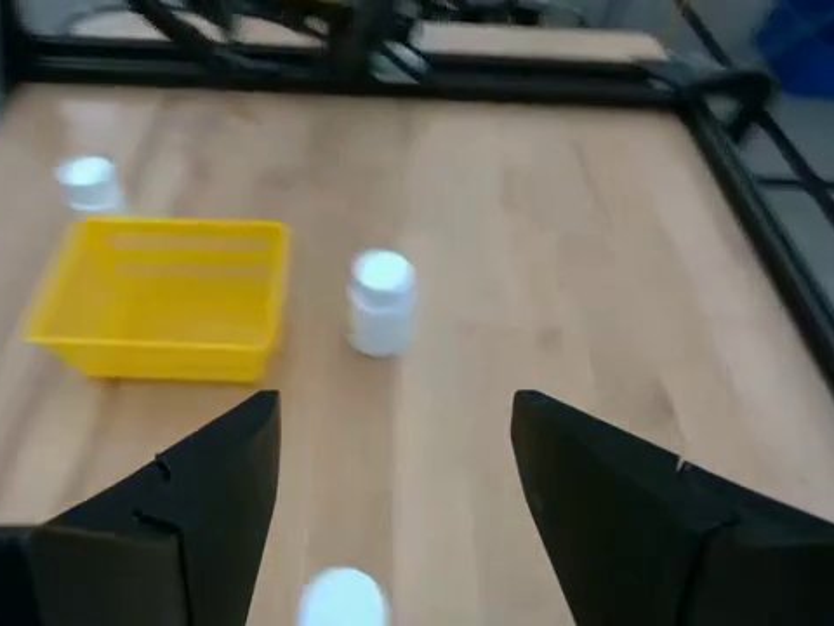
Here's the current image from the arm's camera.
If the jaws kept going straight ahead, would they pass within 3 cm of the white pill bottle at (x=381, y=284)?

No

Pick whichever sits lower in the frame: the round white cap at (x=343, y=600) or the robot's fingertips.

The round white cap at (x=343, y=600)

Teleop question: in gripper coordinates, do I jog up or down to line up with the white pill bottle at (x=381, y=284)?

Down

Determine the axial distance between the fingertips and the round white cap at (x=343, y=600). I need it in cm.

8.4 cm

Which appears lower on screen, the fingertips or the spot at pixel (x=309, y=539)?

The spot at pixel (x=309, y=539)

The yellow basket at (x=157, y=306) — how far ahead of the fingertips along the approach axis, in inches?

12.1 in

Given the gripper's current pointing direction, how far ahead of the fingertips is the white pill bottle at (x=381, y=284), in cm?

24.2 cm

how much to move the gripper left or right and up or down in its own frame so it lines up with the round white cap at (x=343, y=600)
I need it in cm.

0.9 cm to the left; 14.1 cm down

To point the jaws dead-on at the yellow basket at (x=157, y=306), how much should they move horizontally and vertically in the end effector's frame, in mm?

150 mm to the left; 89 mm down

